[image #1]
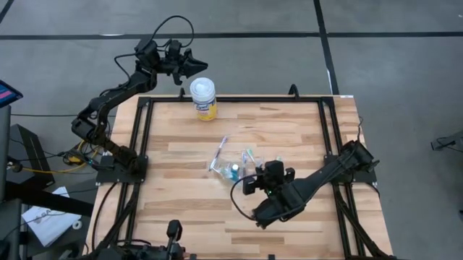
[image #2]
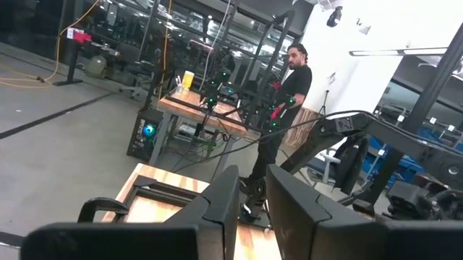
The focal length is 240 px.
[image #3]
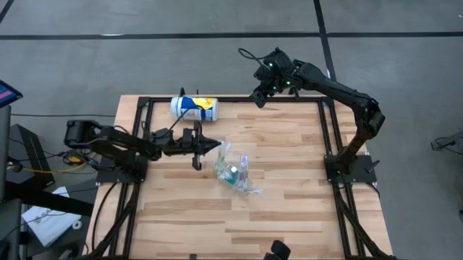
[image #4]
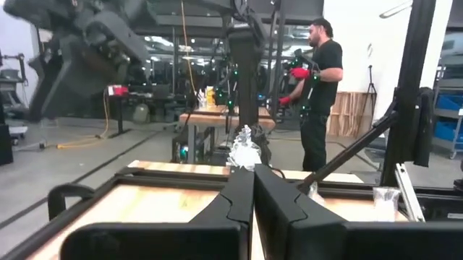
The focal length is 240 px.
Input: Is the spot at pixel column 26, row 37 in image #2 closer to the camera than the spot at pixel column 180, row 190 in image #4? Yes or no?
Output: No.
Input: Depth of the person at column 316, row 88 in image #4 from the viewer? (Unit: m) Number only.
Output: 2.06
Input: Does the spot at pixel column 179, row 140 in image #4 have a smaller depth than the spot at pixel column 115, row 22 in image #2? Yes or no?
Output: Yes.
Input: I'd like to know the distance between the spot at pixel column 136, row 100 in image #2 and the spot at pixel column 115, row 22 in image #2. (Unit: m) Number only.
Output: 1.39
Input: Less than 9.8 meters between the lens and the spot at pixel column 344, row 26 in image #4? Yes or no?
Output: Yes.
